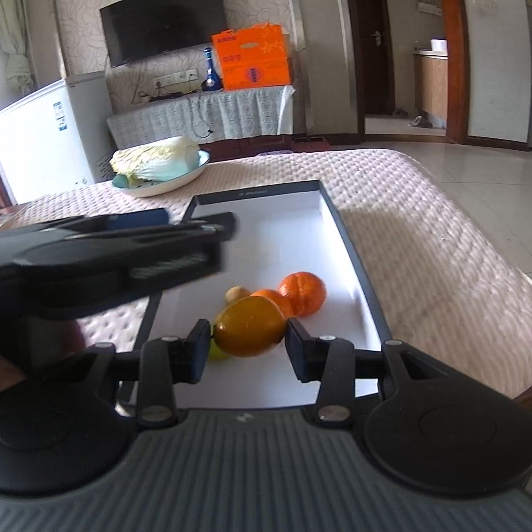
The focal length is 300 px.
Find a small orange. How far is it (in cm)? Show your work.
Location: (305, 290)
Edges: (291, 274), (318, 310)
Apparent size = sqrt((318 - 291)**2 + (310 - 274)**2) = 45 px
Actual size ~ 3.6 cm
Distance from the camera = focal length * actual size / apparent size = 300 * 3.6 / 45 = 24.0 cm
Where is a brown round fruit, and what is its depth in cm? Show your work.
Location: (251, 325)
Edges: (217, 345), (279, 310)
Apparent size = sqrt((279 - 217)**2 + (345 - 310)**2) = 71 px
Actual size ~ 3.1 cm
Distance from the camera = focal length * actual size / apparent size = 300 * 3.1 / 71 = 13.1 cm
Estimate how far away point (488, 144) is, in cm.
191.1
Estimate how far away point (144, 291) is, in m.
0.11
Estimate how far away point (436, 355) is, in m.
0.19
